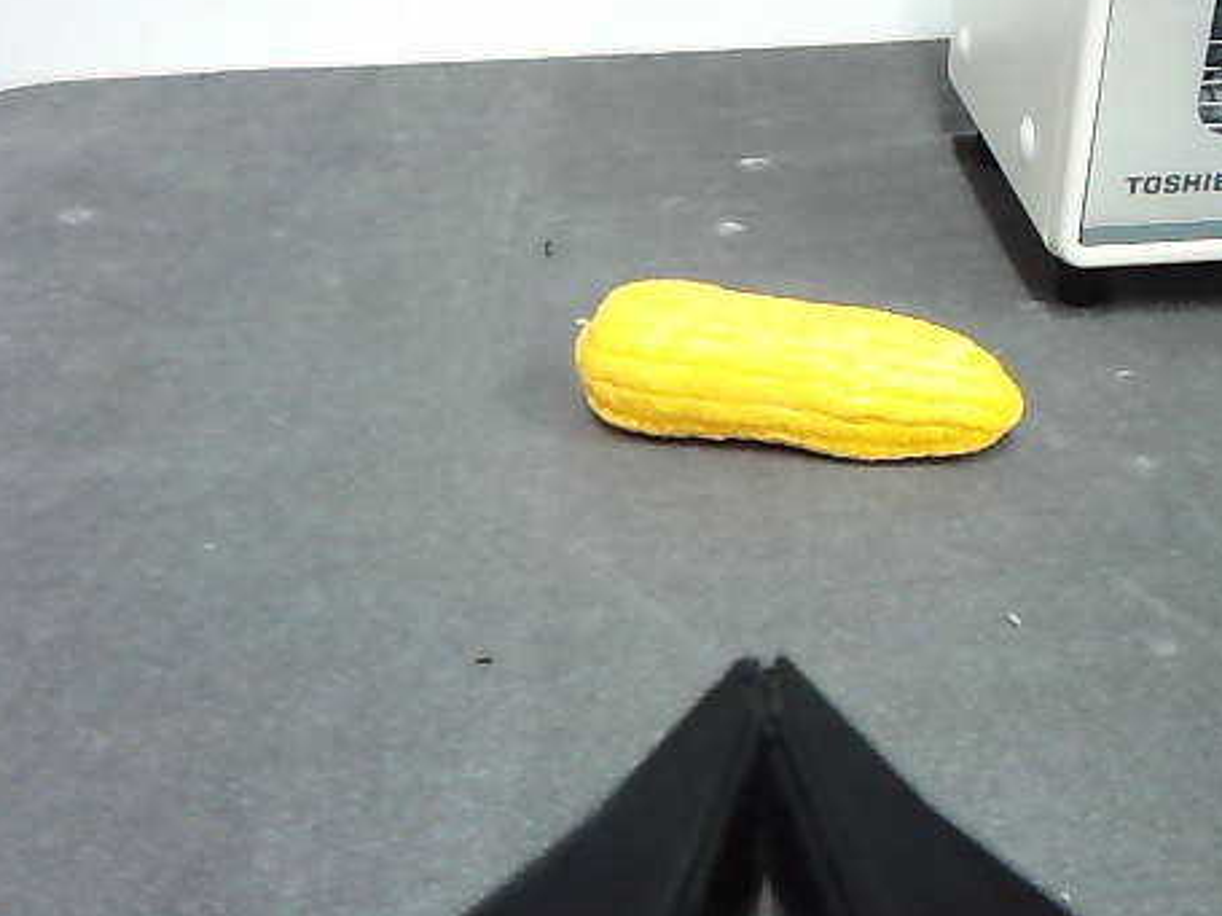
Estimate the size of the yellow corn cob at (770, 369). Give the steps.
True size ≈ 13.4 cm
Edge pixels: (575, 347), (1021, 398)
Apparent size = sqrt((1021 - 575)^2 + (398 - 347)^2) = 449 px
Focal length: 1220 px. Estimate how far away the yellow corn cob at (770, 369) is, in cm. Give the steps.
Distance = focal length * true size / apparent size = 1220 * 13.4 / 449 = 36.4 cm
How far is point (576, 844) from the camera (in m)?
0.090
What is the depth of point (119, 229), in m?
0.527
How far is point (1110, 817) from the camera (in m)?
0.255
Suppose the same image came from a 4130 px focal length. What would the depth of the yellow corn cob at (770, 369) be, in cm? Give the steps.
Distance = focal length * true size / apparent size = 4130 * 13.4 / 449 = 123.3 cm
